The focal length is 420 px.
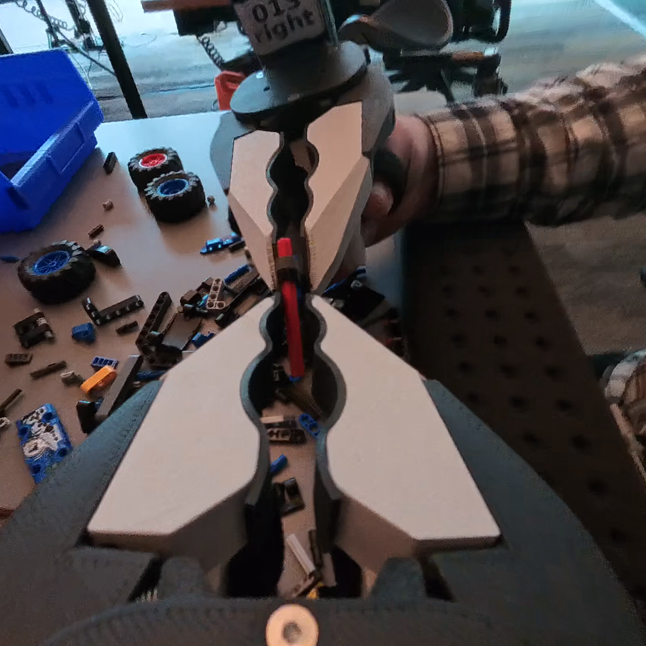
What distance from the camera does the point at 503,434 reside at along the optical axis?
213mm

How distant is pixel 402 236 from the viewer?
0.342 m

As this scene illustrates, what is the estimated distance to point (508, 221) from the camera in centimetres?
33.3

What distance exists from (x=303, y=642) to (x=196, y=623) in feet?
0.044

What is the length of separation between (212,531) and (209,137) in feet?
1.782

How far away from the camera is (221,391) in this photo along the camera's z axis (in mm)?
90

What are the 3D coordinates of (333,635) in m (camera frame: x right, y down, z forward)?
(0.001, 0.037, 0.047)

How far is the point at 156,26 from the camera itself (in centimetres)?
360.3

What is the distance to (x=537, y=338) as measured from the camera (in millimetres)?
256

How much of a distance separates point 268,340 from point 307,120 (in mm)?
150

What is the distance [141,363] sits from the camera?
0.284m

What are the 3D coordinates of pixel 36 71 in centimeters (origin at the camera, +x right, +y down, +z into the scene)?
(-33.6, -29.0, 48.0)

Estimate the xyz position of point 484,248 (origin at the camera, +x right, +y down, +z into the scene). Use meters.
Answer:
(0.114, -0.051, 0.312)

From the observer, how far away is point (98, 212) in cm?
42.7

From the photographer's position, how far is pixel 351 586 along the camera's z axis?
0.616 feet

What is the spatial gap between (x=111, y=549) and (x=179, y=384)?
0.038 meters
